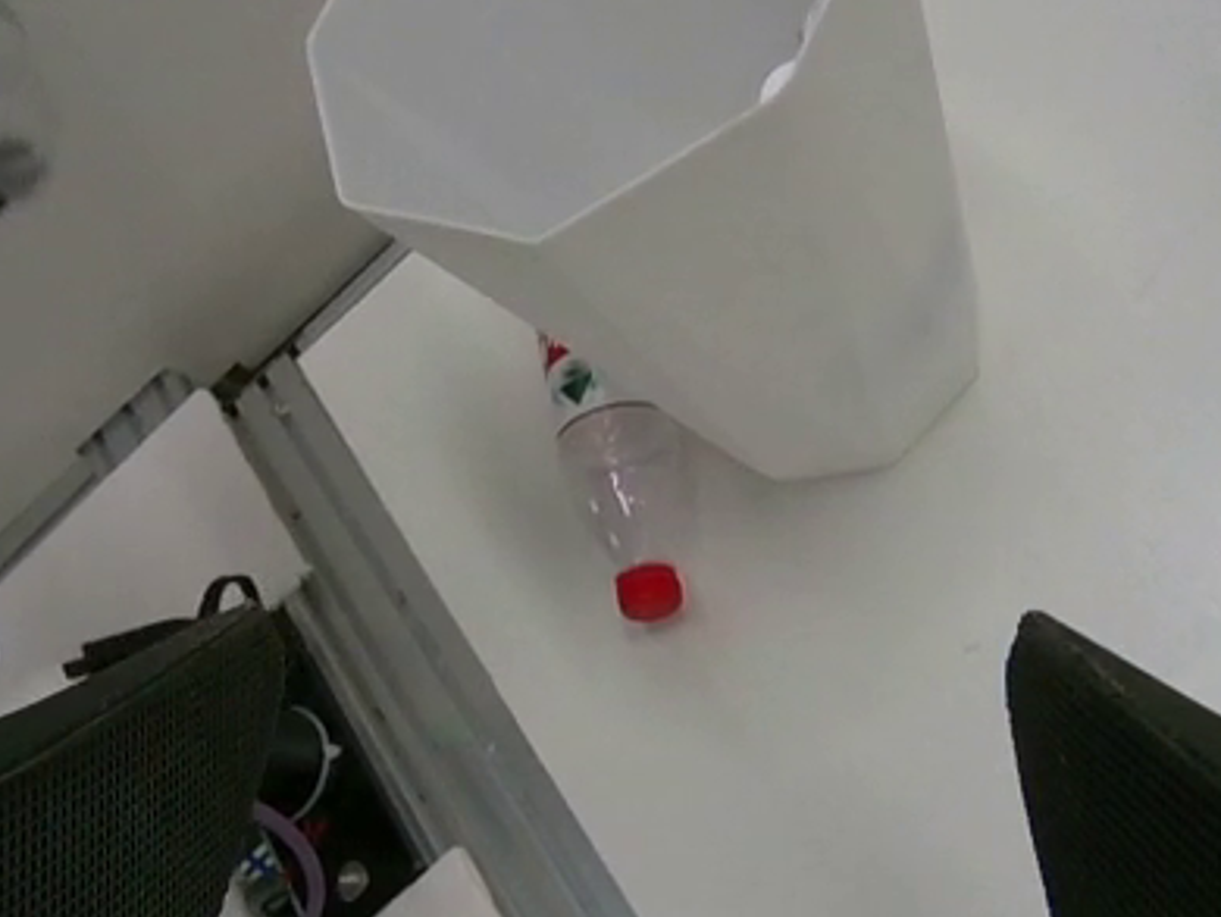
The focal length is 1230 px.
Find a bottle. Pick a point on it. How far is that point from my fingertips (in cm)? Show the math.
Where the fingertips would meet: at (640, 628), depth ~ 14.9 cm
Bottle: at (618, 442), depth ~ 62.0 cm
Forward = object depth - fingertip depth = 62.0 - 14.9 = 47.1 cm
Right of the fingertips ~ -3.1 cm
Down from the fingertips ~ -4.1 cm
Total distance = sqrt(forward**2 + right**2 + down**2) = sqrt(47.1**2 + (-3.1)**2 + (-4.1)**2) = 47.4 cm
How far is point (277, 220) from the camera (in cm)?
83.0
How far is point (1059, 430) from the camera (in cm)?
58.5
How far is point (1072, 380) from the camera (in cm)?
59.2
